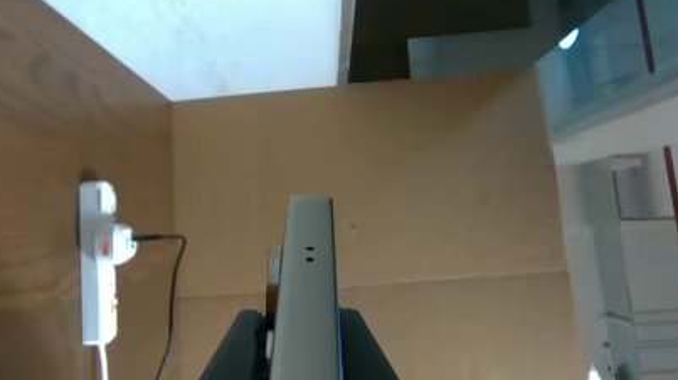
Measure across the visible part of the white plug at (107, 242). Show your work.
Real size ≈ 20.8 cm
Endpoints: (107, 182), (107, 343)
Size in pixels = 343 − 182 = 161 px
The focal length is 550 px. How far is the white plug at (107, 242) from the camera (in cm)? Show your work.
Distance = focal length × real size ÷ size in pixels = 550 × 20.8 ÷ 161 = 71.1 cm
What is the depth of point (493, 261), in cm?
104.7
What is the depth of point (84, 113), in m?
0.747
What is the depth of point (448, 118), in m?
1.097
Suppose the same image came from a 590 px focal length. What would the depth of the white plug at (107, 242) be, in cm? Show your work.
Distance = focal length × real size ÷ size in pixels = 590 × 20.8 ÷ 161 = 76.2 cm
